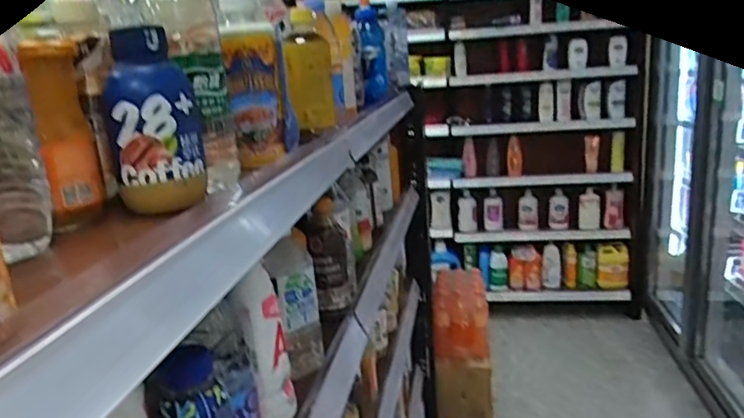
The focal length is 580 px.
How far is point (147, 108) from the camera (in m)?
0.407
